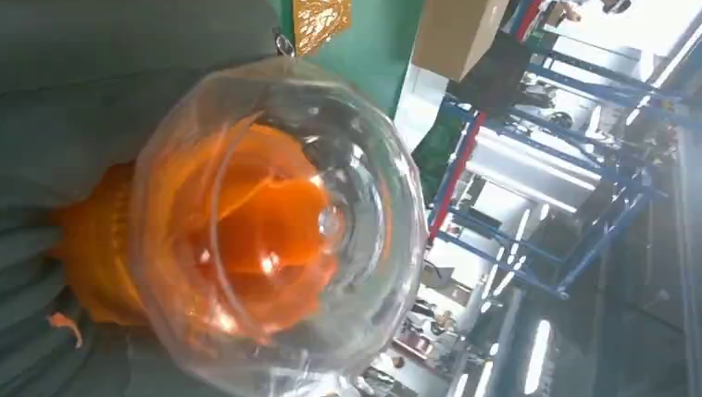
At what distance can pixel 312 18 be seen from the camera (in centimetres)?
46.7

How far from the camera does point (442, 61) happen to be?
2.866ft

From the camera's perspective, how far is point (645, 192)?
83.27 inches

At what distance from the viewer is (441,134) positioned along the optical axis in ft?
8.570

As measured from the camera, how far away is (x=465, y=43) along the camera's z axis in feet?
2.708

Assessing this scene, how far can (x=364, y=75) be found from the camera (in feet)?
2.289

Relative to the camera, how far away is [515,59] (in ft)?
5.716
